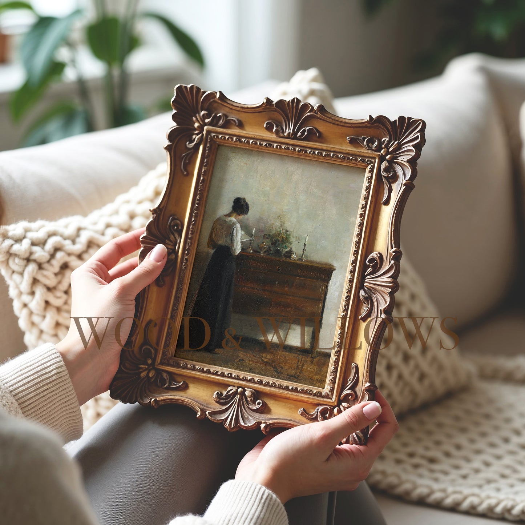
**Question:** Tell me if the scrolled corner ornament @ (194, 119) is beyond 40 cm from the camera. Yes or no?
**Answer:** yes

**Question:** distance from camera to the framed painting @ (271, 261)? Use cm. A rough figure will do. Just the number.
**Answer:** 54

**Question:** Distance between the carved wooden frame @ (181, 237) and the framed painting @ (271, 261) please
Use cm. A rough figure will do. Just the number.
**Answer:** 7

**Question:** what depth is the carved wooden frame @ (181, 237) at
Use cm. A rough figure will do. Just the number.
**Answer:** 55

